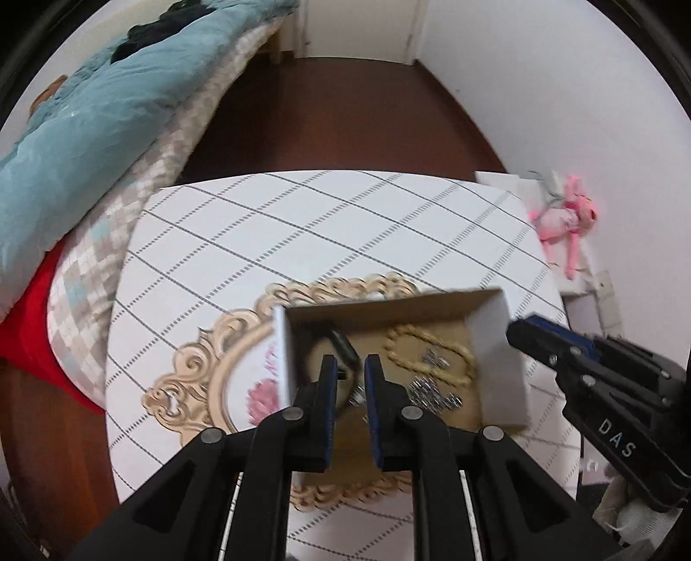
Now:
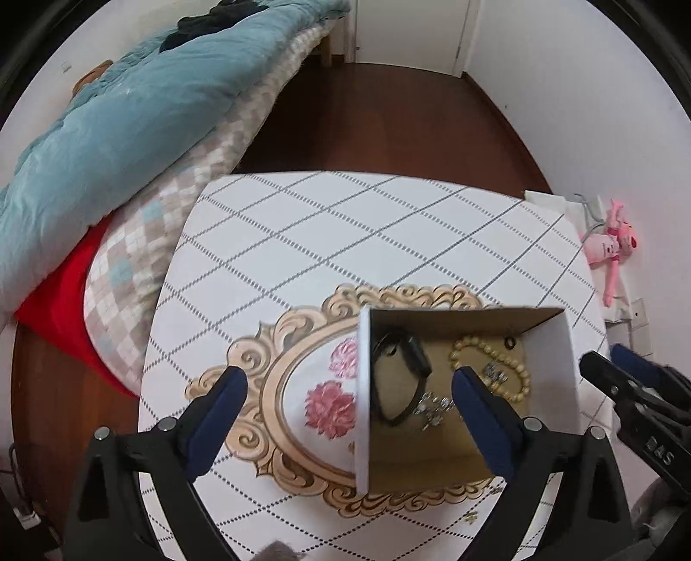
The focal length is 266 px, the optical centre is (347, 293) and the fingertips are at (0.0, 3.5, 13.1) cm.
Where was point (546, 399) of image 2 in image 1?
[493, 381]
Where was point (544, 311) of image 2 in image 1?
[479, 293]
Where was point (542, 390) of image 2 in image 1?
[488, 372]
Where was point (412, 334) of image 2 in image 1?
[339, 327]
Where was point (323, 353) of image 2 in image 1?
[259, 352]
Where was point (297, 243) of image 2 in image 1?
[230, 248]
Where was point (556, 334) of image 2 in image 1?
[496, 315]
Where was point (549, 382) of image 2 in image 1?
[494, 364]
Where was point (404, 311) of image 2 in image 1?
[326, 306]
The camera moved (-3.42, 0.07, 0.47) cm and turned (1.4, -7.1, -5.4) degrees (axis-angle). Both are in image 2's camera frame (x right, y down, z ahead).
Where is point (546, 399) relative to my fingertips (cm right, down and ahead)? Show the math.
Match in image 1: (493, 381)
Lens distortion: too large to triangulate
Depth ≈ 17.6 cm
Right of the camera ≈ 18.1 cm
Down from the camera ≈ 9.6 cm
Offset = (right, down, depth) - fingertips = (18.1, 9.6, 17.6) - (0.0, 3.5, 13.1) = (18.1, 6.1, 4.5) cm
Between the fingers? no
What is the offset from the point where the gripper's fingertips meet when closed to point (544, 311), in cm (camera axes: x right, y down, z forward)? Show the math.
Match in image 1: (479, 293)
Lens distortion: too large to triangulate
Depth ≈ 17.2 cm
Right of the camera ≈ 16.0 cm
Down from the camera ≈ 1.5 cm
Offset = (right, down, depth) - fingertips = (16.0, 1.5, 17.2) - (0.0, 3.5, 13.1) = (16.0, -2.0, 4.1) cm
Between the fingers? no
